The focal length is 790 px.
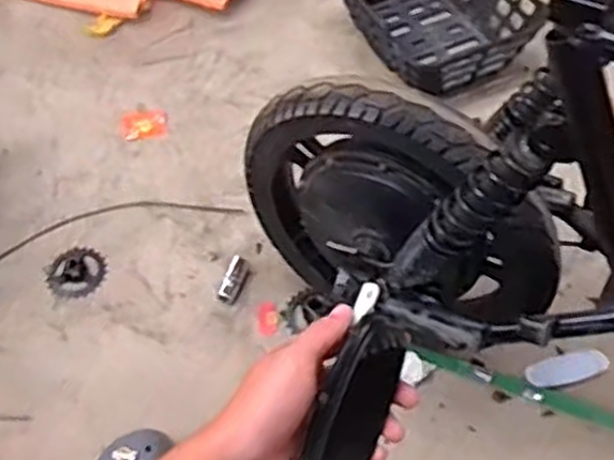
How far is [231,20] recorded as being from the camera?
1464mm

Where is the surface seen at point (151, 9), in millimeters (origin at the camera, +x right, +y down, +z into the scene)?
(-293, -417, 1472)

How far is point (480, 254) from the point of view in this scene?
0.876m

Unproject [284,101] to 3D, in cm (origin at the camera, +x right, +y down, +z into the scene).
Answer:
(-2.5, -14.0, 85.4)

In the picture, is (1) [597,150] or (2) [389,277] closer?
(1) [597,150]

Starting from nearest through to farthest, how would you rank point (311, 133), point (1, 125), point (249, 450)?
point (249, 450) → point (311, 133) → point (1, 125)

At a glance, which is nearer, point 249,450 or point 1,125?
point 249,450

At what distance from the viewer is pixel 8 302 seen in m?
1.120

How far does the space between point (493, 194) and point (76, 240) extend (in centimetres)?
72.1

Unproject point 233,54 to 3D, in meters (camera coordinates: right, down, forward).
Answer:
(-0.133, -0.316, 1.404)

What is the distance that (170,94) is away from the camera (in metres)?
1.358

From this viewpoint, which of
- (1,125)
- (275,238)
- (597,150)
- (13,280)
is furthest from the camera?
(1,125)

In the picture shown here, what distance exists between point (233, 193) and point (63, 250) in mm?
269

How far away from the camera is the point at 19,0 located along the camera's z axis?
4.959 feet

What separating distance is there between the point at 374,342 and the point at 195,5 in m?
1.109

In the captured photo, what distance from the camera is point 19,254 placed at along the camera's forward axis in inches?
45.88

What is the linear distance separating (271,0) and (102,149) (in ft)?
1.543

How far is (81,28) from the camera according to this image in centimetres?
145.2

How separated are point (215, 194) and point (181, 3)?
450 mm

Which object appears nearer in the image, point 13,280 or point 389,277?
point 389,277

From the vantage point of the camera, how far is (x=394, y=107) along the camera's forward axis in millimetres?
776

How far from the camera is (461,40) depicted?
4.684 feet

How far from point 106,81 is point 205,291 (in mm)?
480
